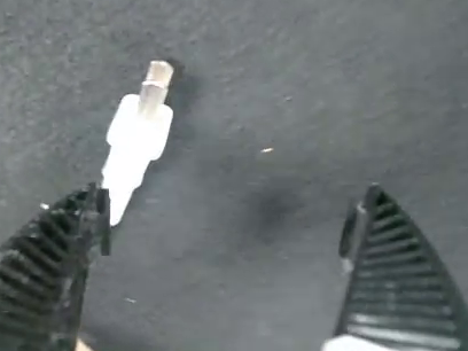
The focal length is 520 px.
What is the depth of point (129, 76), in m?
0.147
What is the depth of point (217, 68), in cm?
14.4
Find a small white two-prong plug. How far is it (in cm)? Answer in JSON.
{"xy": [138, 137], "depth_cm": 14.8}
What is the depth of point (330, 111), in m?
0.149
